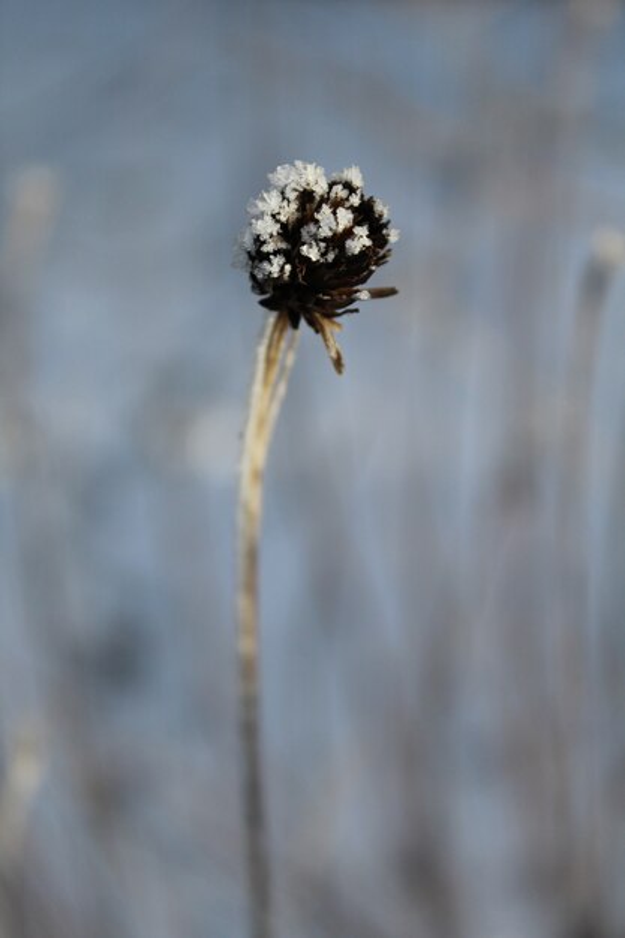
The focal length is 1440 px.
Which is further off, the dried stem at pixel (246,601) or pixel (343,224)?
dried stem at pixel (246,601)
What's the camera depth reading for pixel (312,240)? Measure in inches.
5.8
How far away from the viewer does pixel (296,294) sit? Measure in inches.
5.9
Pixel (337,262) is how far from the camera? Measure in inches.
5.8
